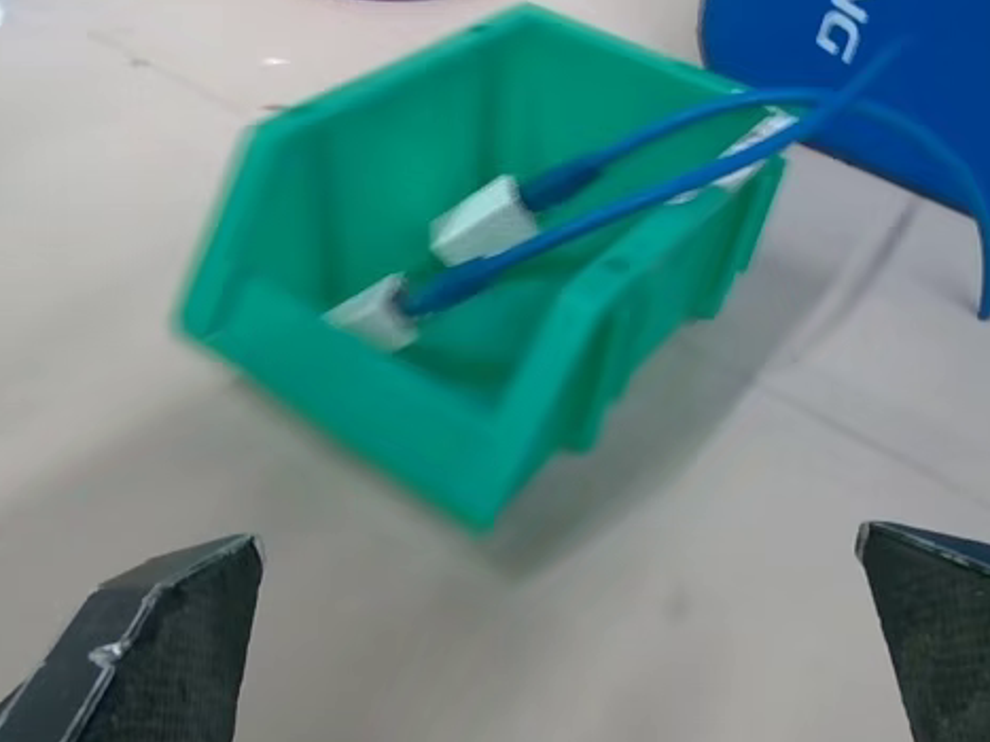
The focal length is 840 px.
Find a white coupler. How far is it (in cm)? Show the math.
Position in the image: (488, 219)
Opposite edges: (432, 251), (521, 202)
Size in pixels = sqrt((521 - 432)**2 + (251 - 202)**2) = 102 px
True size ~ 3.5 cm
Distance from the camera = focal length * true size / size in pixels = 840 * 3.5 / 102 = 28.8 cm
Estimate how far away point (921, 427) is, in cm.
28.4
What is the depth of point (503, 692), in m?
0.209
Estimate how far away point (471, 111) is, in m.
0.288
